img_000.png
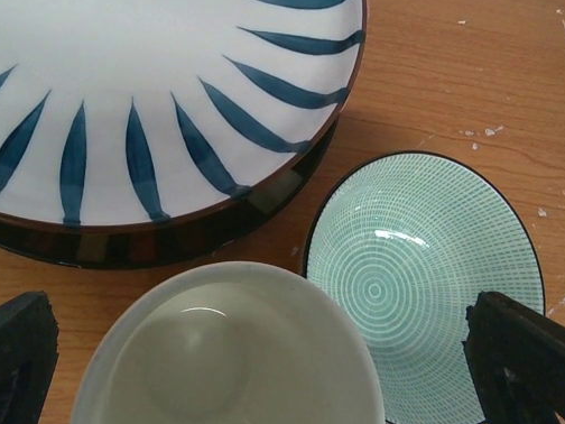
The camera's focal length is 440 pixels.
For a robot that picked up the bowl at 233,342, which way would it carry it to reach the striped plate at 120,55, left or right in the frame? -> left
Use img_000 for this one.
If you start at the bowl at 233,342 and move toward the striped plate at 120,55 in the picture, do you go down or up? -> up
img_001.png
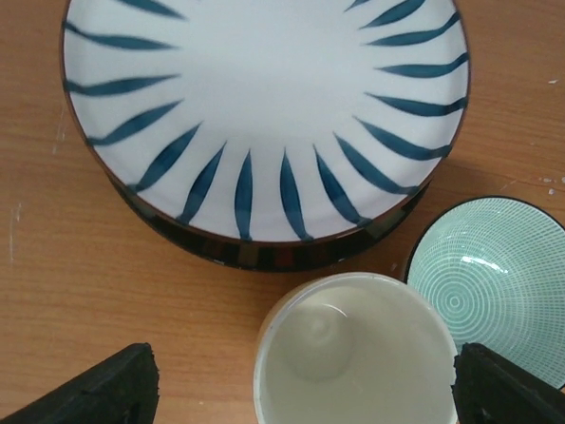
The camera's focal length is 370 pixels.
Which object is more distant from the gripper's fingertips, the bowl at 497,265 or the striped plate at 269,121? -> bowl
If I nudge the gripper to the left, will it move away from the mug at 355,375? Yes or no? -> yes
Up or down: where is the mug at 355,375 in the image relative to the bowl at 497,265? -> down
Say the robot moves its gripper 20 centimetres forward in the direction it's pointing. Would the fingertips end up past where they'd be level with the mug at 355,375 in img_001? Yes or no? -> yes
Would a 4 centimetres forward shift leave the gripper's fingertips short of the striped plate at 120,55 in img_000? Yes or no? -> yes
